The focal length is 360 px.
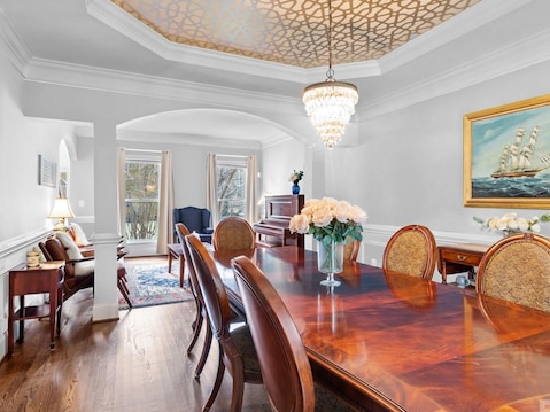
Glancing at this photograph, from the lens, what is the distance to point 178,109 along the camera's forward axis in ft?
13.4

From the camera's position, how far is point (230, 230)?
349 centimetres

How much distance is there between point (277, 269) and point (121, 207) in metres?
5.97

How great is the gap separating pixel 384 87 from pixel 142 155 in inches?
213

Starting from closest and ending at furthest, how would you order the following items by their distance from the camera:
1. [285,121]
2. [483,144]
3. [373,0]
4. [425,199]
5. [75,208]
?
1. [373,0]
2. [483,144]
3. [425,199]
4. [285,121]
5. [75,208]

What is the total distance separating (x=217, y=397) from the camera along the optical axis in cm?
226

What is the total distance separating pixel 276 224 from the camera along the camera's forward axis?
5930mm

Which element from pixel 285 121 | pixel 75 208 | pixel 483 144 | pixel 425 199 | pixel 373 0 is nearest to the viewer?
pixel 373 0

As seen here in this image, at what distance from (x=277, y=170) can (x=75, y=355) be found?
555 cm

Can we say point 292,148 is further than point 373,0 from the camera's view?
Yes

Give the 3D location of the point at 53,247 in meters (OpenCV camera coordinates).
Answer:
(-2.12, 0.40, 3.55)

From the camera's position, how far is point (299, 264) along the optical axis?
8.28 feet

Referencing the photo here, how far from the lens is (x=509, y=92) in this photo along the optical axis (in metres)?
3.10

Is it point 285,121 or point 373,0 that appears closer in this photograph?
point 373,0

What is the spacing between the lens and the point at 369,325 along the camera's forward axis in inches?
50.8

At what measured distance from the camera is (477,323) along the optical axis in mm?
1289

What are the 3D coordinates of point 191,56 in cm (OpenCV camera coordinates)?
(-78, -140, 351)

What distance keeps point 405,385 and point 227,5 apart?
2.79m

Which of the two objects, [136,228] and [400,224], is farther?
[136,228]

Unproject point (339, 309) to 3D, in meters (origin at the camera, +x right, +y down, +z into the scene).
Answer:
(0.27, 0.44, 1.49)

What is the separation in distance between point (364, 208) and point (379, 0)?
2.69 meters

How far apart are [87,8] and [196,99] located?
5.25ft

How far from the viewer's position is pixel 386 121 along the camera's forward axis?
4484 millimetres
